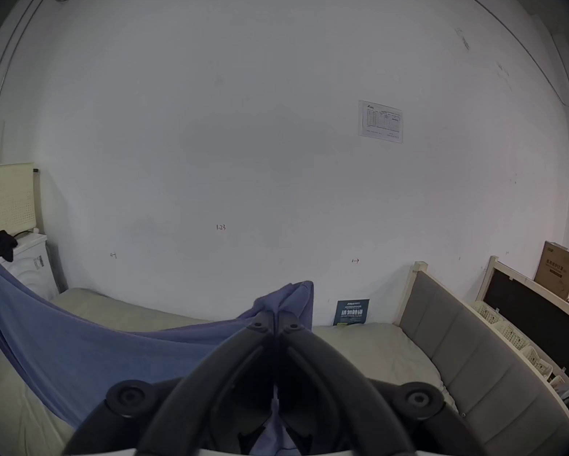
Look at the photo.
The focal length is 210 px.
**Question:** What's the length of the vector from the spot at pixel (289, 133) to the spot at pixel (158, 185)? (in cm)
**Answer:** approximately 60.6cm

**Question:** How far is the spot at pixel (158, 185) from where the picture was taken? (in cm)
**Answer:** approximately 79.3cm

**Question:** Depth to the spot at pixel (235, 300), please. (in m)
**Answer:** approximately 0.927m

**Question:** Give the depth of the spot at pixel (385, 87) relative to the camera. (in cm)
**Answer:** approximately 72.7cm

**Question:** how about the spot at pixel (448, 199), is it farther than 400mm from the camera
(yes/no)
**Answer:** yes

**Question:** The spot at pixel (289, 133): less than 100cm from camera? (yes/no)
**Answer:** yes

